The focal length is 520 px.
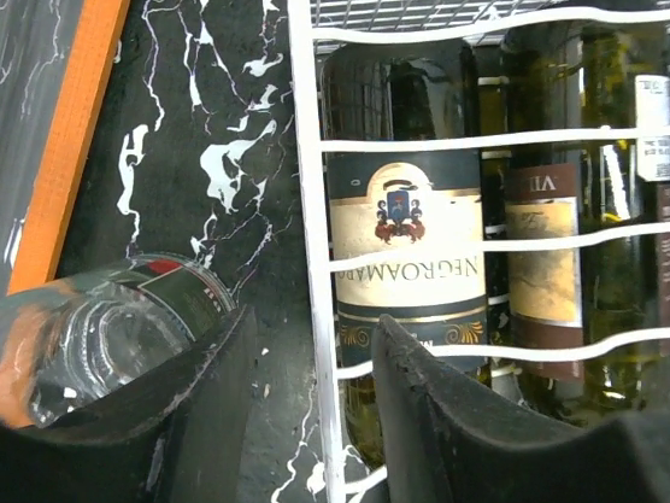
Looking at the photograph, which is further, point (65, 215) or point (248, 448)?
point (248, 448)

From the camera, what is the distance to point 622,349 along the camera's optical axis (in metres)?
0.238

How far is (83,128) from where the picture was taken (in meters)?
0.271

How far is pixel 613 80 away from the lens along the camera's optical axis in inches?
8.84

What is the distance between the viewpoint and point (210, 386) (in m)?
0.090

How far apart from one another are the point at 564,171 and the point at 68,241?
0.878ft

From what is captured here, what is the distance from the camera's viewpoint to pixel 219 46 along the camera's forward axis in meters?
0.293

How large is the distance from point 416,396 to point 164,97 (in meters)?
0.261

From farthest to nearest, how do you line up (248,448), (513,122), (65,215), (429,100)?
1. (248,448)
2. (65,215)
3. (513,122)
4. (429,100)

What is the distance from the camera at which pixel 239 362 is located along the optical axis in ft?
0.383

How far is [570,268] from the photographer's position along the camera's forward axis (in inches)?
9.28

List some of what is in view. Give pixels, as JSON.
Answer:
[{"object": "clear empty bottle", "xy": [82, 337]}]

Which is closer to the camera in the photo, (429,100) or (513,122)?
(429,100)

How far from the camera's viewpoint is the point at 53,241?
0.275 m

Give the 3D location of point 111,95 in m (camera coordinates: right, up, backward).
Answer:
(-0.128, 0.089, -0.293)

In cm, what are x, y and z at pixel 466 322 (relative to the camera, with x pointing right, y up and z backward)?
(5.8, -3.2, -23.3)

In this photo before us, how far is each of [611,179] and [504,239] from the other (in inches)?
2.24
